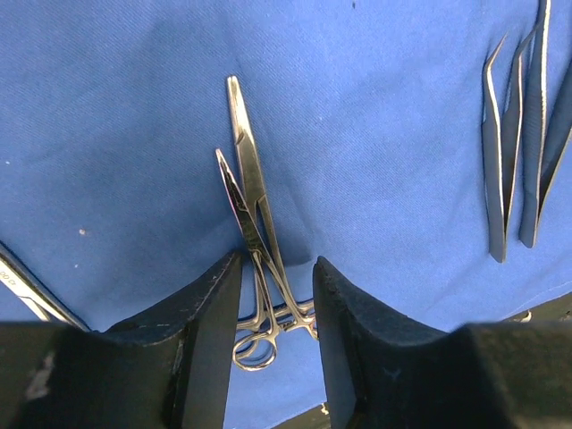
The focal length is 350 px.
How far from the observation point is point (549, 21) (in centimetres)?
11.7

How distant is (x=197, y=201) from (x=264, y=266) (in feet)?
0.146

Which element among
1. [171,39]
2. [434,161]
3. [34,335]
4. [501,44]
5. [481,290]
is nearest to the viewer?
[34,335]

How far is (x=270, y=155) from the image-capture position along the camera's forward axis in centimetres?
12.2

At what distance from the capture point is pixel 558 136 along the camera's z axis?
0.145m

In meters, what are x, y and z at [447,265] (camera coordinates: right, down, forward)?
(0.088, 0.026, 0.184)

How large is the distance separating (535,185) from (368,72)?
4.02 inches

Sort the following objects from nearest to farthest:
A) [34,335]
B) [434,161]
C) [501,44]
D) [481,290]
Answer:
[34,335], [501,44], [434,161], [481,290]

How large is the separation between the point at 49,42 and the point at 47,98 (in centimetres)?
1.5

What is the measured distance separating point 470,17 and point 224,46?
0.079 metres

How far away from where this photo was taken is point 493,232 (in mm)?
173

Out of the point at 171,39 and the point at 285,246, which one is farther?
the point at 285,246

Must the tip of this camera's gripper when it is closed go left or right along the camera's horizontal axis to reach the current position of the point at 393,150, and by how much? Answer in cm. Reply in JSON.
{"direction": "right", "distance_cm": 4.5}

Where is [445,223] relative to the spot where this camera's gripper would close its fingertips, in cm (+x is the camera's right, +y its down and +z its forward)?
(8.0, -1.6, 1.5)

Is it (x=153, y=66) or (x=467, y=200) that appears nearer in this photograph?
(x=153, y=66)

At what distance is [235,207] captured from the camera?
13.0 cm

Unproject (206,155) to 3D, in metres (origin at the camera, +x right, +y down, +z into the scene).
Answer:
(-0.024, -0.020, 0.116)

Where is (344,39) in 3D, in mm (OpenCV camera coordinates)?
(20, -54, 106)

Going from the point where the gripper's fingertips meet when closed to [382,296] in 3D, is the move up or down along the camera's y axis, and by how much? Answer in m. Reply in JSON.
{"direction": "down", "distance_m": 0.023}

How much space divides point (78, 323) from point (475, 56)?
18.1 centimetres

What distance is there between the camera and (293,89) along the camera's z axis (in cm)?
11.1

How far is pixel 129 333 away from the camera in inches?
2.59

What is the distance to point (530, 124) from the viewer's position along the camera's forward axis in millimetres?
139

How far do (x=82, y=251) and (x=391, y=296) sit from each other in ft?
0.487

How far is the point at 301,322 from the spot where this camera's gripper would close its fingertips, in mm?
46

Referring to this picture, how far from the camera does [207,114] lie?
109 millimetres

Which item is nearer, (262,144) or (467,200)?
(262,144)
